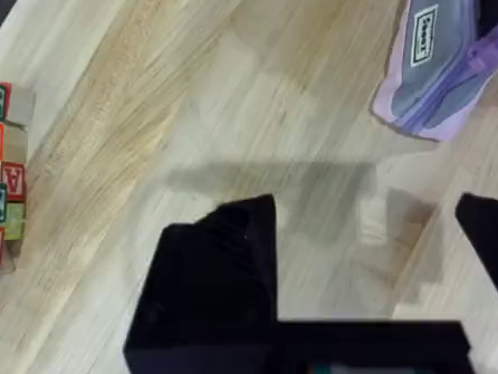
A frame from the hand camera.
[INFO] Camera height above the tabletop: 33.9 cm
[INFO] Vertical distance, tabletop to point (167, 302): 23.6 cm
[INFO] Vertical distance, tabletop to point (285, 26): 0.0 cm
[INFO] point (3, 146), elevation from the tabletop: 2.8 cm
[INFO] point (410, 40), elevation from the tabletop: 4.4 cm
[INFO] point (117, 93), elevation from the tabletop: 0.0 cm
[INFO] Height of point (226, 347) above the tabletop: 25.2 cm
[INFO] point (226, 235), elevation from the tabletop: 21.1 cm
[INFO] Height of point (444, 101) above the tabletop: 5.9 cm
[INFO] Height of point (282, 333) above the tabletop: 25.1 cm
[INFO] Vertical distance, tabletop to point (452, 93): 6.7 cm
